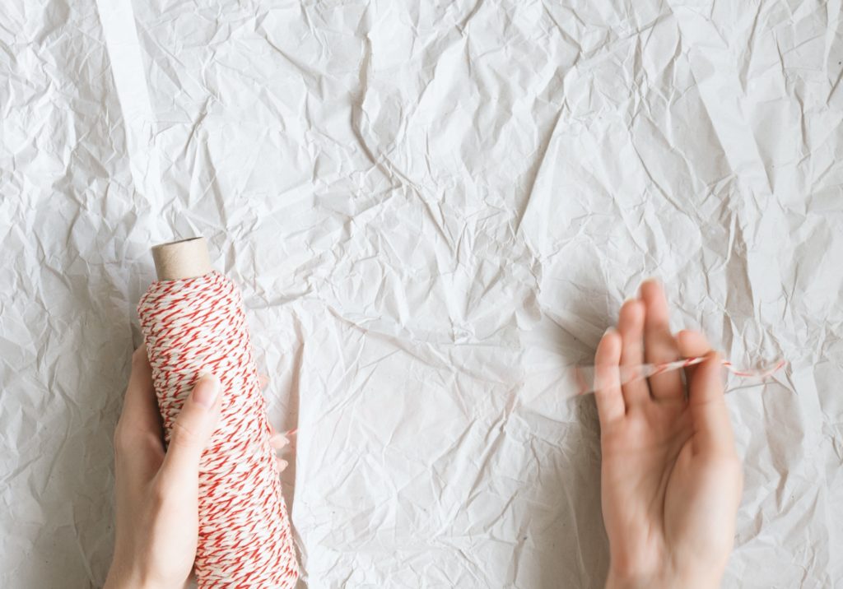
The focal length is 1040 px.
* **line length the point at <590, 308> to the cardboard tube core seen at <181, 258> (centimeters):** 27.6
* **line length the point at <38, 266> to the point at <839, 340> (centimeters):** 55.2
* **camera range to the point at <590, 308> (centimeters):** 71.5
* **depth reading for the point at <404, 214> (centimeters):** 71.4
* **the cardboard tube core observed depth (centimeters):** 64.6
